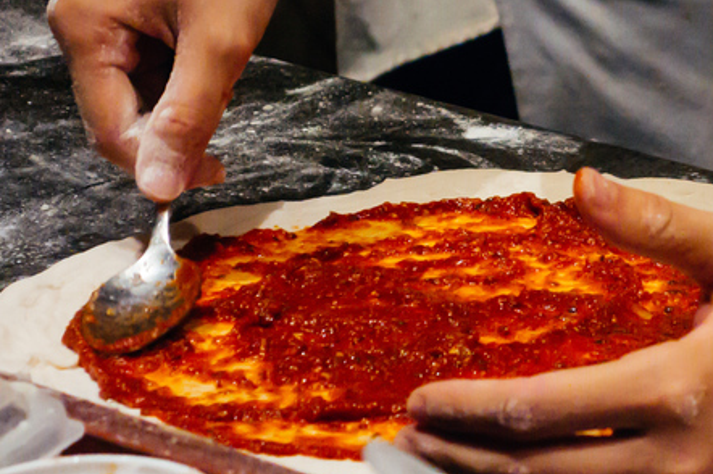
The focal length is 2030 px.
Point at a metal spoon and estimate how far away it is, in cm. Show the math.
Pixel: (142, 297)
Edge pixels: (95, 350), (179, 257)
Apparent size = √((179 − 95)² + (350 − 257)²) = 125 px
Actual size ≈ 5.2 cm
Distance = focal length × actual size ÷ apparent size = 2030 × 5.2 ÷ 125 = 84.4 cm
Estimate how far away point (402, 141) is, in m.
1.047
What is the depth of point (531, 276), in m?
0.892
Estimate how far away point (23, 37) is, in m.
1.169
